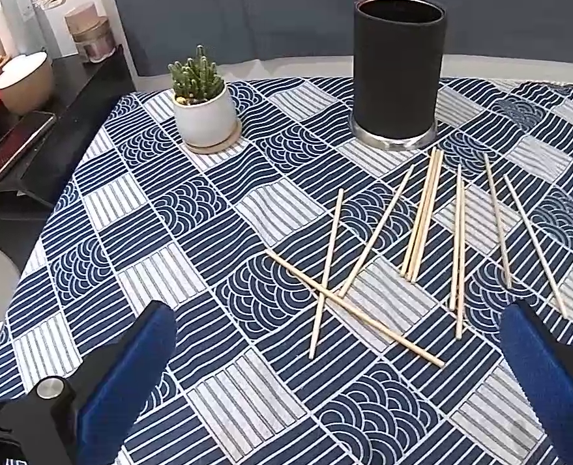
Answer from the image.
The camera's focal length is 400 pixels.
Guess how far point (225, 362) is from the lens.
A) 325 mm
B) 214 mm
A
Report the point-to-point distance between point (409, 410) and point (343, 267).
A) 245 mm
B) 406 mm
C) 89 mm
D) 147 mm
D
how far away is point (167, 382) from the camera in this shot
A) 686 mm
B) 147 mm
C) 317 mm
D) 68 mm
C
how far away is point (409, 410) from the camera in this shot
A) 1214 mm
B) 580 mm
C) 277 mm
C
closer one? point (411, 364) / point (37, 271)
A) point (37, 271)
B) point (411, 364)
B
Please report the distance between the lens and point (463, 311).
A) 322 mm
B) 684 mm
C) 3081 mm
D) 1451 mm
A
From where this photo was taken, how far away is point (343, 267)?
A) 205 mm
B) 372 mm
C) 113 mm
B
